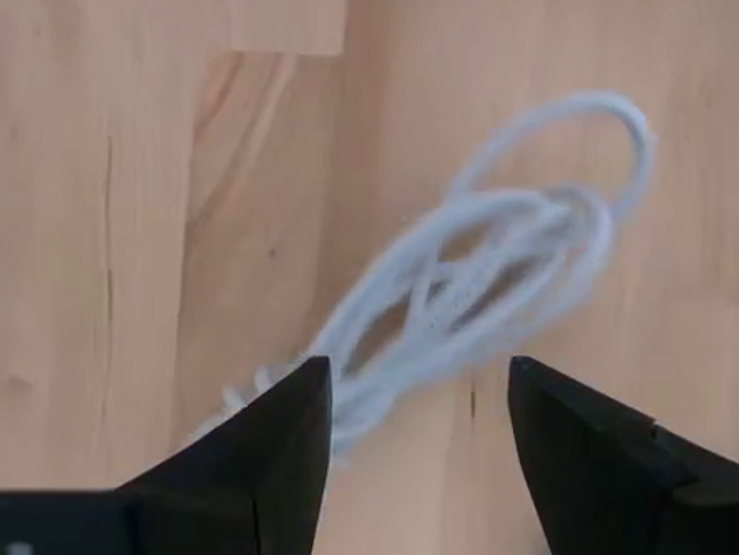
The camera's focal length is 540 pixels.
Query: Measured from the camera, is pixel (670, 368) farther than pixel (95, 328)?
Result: No
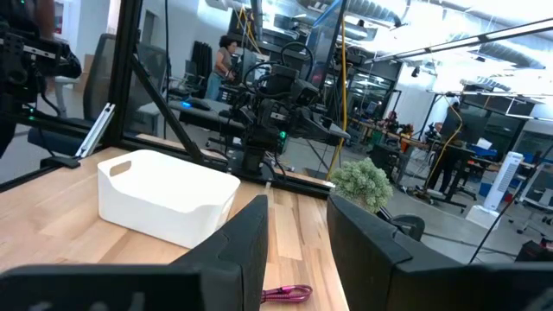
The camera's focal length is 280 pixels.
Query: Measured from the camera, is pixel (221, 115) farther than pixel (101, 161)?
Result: Yes
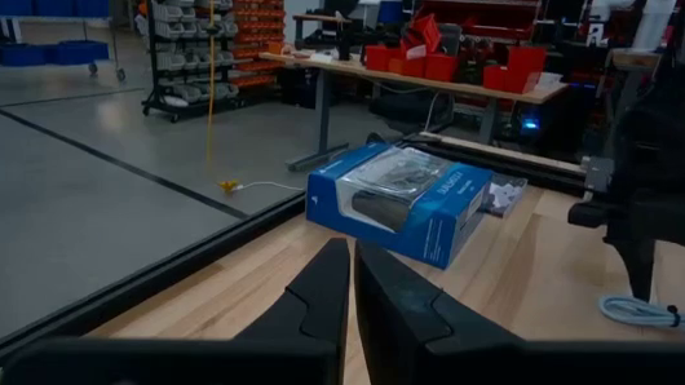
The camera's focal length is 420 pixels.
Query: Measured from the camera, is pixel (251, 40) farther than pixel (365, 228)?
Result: Yes
